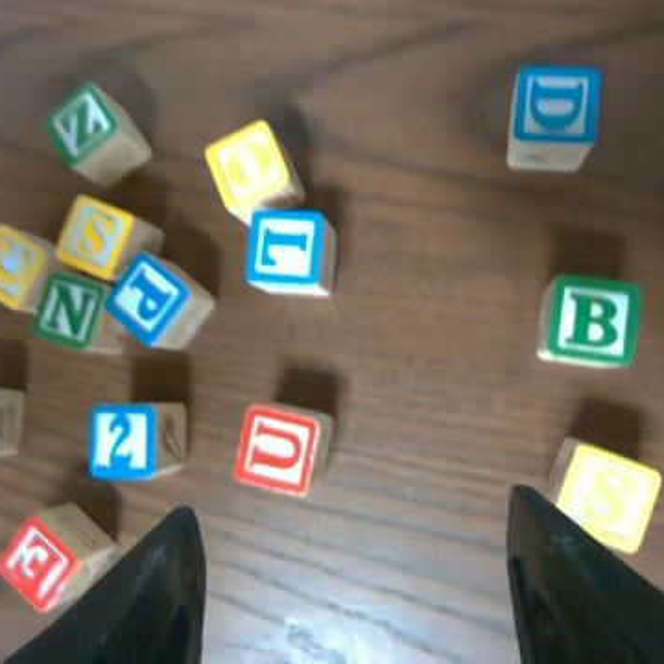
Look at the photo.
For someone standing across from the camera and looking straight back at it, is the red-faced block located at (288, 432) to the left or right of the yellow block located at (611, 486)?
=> right
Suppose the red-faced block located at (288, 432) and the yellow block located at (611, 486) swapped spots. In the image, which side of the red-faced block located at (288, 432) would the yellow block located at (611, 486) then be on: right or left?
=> left
